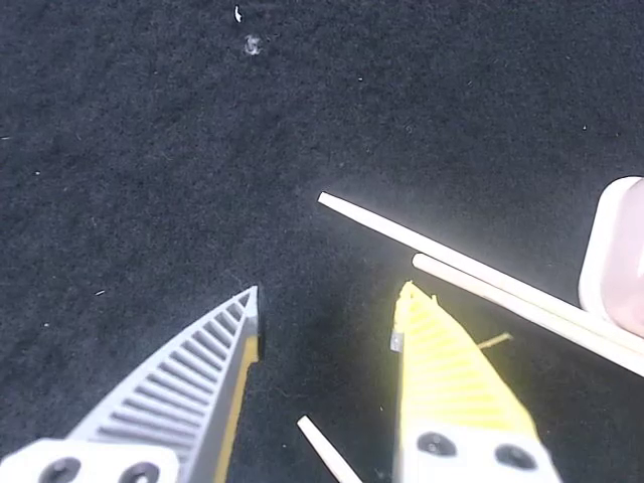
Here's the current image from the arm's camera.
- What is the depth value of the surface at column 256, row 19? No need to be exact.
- Approximately 8 inches
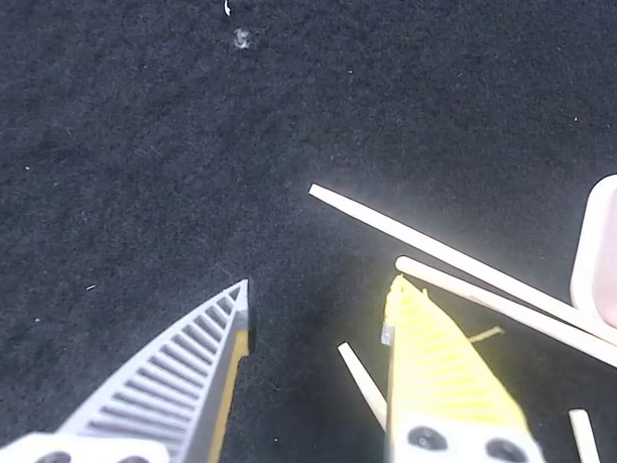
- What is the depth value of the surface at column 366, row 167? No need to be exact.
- Approximately 7 inches
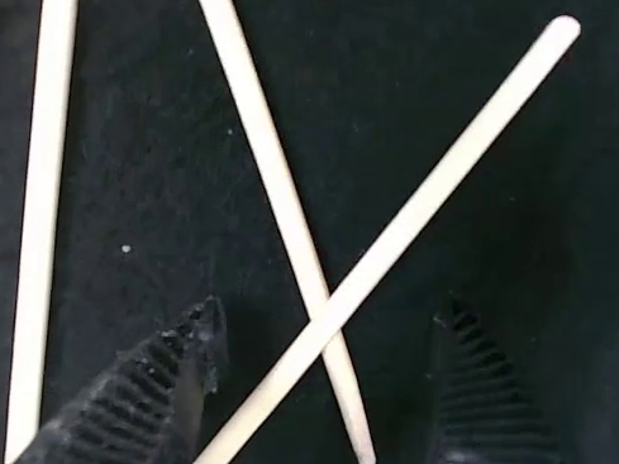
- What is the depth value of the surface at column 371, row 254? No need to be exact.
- Approximately 5 inches
